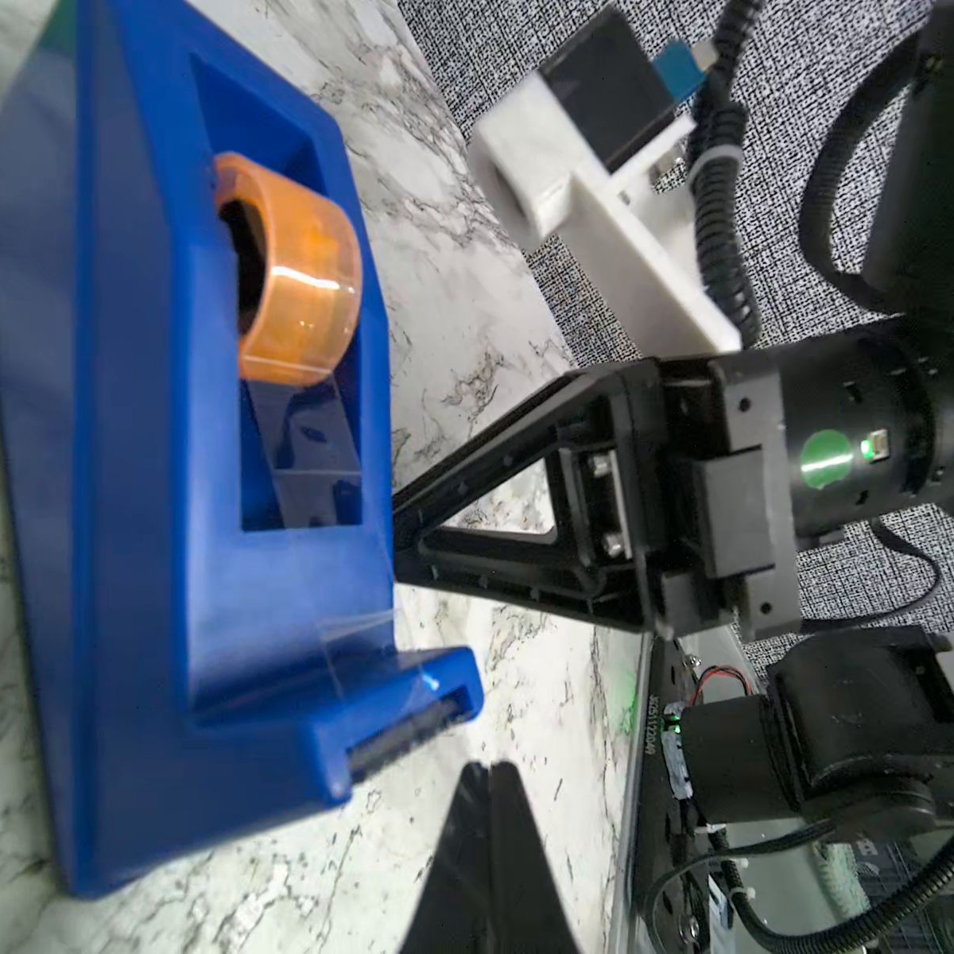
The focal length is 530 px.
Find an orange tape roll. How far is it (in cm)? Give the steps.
Position in the image: (290, 230)
Edge pixels: (238, 273), (360, 256)
Size in pixels = √((360 − 238)² + (273 − 256)²) = 123 px
Actual size ≈ 2.0 cm
Distance = focal length × actual size / size in pixels = 530 × 2.0 / 123 = 8.6 cm
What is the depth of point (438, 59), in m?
0.468
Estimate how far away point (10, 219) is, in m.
0.105
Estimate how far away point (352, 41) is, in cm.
32.1
